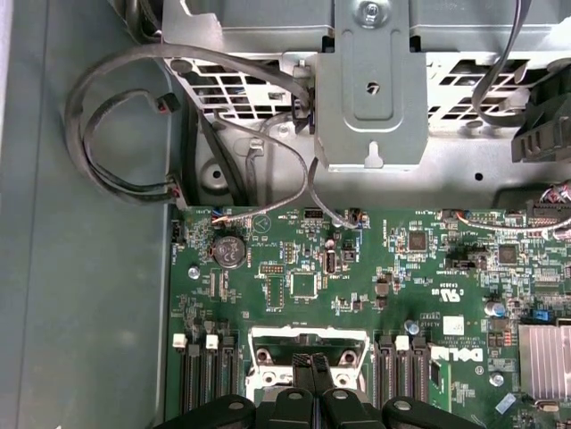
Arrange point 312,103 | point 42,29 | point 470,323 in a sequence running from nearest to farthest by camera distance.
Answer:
point 42,29 → point 312,103 → point 470,323

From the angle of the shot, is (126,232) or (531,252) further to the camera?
(531,252)

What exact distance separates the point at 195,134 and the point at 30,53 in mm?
143

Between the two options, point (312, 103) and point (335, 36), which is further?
point (312, 103)

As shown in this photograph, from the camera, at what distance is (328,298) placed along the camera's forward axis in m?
0.230

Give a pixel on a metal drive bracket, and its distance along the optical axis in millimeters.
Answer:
(370,89), 155 millimeters

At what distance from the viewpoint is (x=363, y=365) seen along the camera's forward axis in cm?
22.5

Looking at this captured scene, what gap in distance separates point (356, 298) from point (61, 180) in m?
0.176

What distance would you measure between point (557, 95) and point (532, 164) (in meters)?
0.088

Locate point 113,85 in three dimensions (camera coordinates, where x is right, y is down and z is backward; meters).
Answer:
(-0.079, -0.061, -0.161)

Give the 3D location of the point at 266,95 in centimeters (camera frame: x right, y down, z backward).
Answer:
(-1.2, -7.3, -20.9)

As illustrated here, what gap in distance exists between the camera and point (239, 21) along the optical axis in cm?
16.1

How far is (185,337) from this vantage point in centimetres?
21.5

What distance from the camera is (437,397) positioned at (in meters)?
0.204

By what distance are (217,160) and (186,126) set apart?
0.035 meters

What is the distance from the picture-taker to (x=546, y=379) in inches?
8.39

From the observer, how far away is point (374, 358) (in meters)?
0.223

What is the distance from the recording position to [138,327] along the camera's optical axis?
196mm
